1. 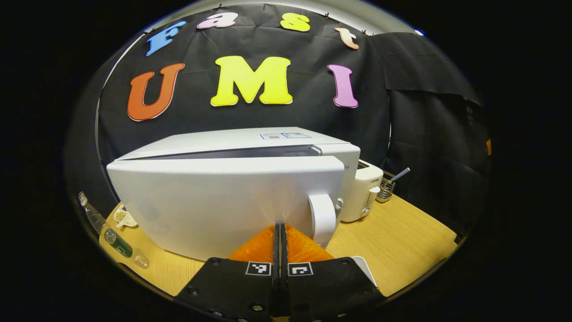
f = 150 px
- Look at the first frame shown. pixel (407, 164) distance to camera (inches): 25.0
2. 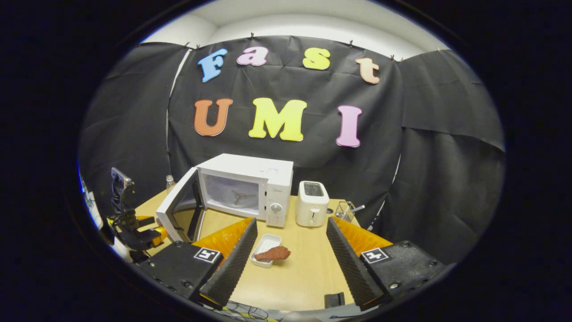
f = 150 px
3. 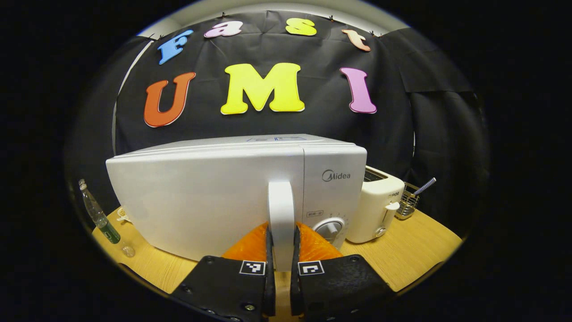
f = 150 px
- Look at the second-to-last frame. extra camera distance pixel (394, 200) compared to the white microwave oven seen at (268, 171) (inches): 10.6
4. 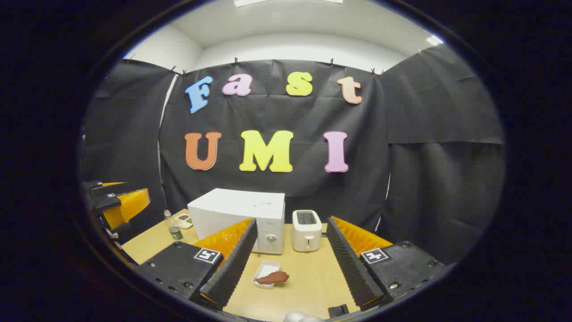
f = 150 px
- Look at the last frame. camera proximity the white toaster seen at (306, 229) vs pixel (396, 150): white toaster seen at (306, 229)
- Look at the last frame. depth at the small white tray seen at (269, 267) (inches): 16.2
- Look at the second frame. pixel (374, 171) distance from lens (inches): 35.4
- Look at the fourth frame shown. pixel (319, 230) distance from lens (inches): 21.3
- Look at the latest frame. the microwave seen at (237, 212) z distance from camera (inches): 19.0
